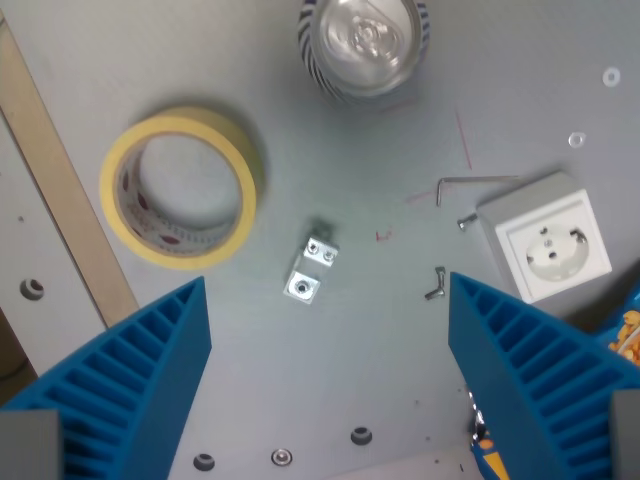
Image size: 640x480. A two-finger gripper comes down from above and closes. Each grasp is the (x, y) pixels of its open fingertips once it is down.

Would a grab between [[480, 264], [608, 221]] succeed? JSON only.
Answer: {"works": true}

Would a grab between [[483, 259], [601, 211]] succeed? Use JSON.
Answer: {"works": true}

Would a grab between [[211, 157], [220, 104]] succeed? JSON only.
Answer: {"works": true}

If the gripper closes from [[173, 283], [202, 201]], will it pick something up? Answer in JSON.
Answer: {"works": true}

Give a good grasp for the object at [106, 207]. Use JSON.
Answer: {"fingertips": [[217, 210], [256, 245]]}

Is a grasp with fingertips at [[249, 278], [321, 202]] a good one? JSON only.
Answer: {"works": false, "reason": "slips"}

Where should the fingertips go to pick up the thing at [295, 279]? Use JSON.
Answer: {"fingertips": [[282, 250], [338, 273]]}

